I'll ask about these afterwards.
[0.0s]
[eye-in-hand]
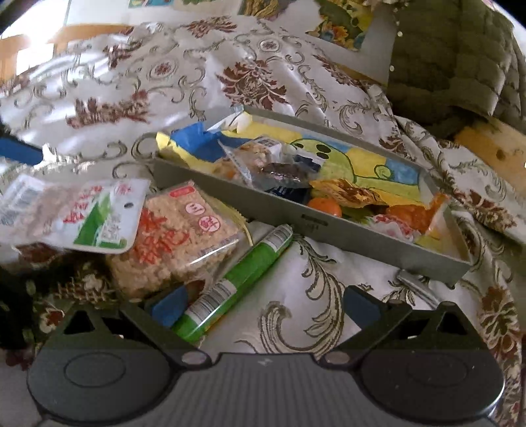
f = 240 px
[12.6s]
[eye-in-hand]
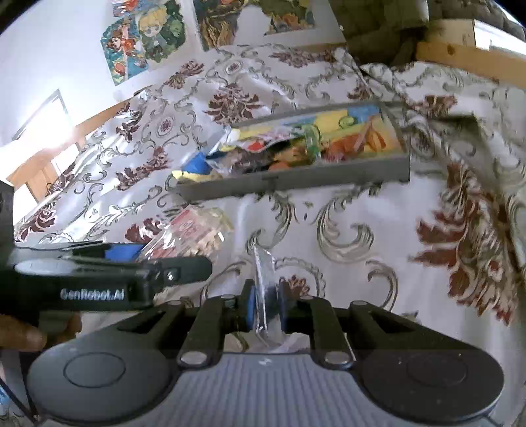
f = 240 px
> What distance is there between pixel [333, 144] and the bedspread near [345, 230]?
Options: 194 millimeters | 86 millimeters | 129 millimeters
129 millimeters
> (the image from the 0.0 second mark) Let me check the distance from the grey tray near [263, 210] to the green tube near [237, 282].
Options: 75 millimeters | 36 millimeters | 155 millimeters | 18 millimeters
75 millimeters
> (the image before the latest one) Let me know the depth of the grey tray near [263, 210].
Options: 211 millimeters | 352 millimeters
211 millimeters
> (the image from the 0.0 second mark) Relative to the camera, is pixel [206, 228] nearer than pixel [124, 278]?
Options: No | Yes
No
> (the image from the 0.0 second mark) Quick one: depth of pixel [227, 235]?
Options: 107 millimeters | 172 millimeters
172 millimeters
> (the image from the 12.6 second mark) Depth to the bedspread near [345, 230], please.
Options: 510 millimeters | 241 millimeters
241 millimeters
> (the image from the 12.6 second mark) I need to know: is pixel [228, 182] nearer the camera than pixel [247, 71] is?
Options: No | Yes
Yes
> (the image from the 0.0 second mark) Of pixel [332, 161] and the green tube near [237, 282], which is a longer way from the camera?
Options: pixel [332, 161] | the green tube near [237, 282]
pixel [332, 161]
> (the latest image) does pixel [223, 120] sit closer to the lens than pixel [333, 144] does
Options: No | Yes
No
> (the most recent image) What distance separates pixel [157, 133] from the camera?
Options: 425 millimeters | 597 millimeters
597 millimeters
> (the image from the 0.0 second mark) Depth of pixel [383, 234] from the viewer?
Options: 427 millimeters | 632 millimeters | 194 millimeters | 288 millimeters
194 millimeters
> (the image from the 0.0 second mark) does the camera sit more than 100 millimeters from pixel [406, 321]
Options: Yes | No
No
